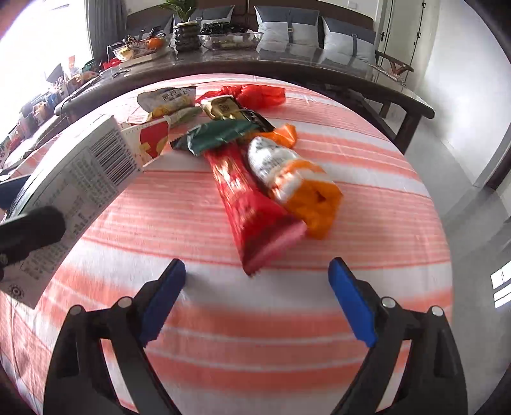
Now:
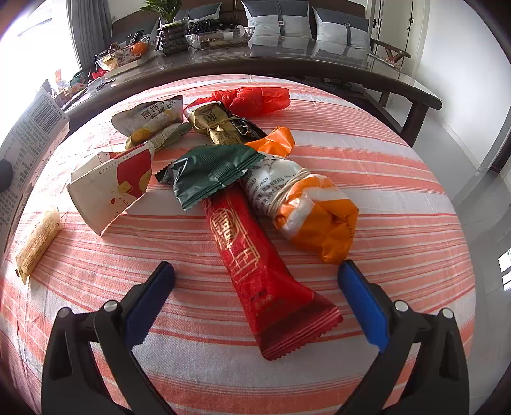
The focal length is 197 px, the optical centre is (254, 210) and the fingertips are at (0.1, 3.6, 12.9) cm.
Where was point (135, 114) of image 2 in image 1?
[156, 96]
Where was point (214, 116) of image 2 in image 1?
[227, 107]
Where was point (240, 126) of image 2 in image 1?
[249, 116]
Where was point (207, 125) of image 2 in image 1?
[221, 113]
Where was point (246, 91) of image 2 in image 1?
[249, 88]
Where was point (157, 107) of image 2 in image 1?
[175, 92]
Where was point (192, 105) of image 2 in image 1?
[204, 96]
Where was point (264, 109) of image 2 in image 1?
[264, 103]
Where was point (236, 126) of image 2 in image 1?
[246, 116]
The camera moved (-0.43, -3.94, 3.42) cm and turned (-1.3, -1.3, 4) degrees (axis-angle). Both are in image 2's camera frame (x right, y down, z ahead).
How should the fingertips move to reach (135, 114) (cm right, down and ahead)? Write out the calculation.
Match in image 1: (156, 96)
Lens distortion: too large to triangulate
Depth by eye ≈ 15.8 cm
Right of the camera ≈ -12.3 cm
Down from the camera ≈ -10.0 cm
From the fingertips = (right, down, depth) − fingertips = (-12.3, -10.0, 15.8) − (0.1, 3.6, 12.9) = (-12.4, -13.6, 2.9) cm
Is that point where the fingertips would close? no
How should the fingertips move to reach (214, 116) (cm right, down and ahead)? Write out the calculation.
Match in image 1: (227, 107)
Lens distortion: too large to triangulate
Depth by eye ≈ 16.7 cm
Right of the camera ≈ -3.8 cm
Down from the camera ≈ -8.8 cm
From the fingertips = (right, down, depth) − fingertips = (-3.8, -8.8, 16.7) − (0.1, 3.6, 12.9) = (-3.9, -12.4, 3.8) cm
Is that point where the fingertips would close? no
